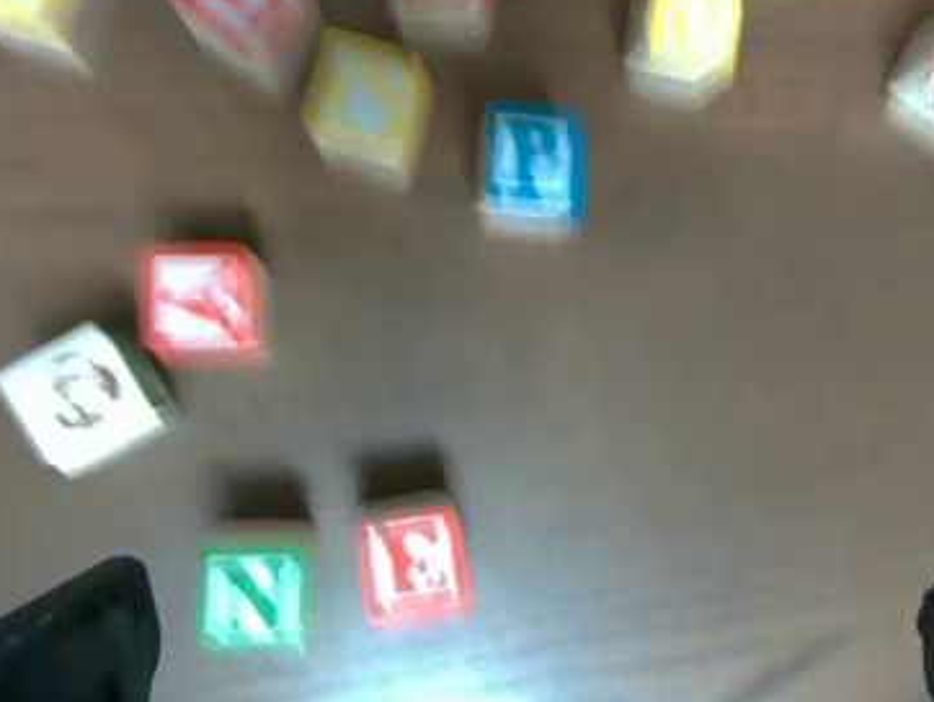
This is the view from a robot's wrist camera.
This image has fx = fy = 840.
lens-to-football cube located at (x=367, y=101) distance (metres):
0.246
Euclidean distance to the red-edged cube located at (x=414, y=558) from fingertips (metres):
0.160
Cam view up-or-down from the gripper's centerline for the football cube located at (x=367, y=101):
up
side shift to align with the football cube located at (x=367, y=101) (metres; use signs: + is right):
-0.048
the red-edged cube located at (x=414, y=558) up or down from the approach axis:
down
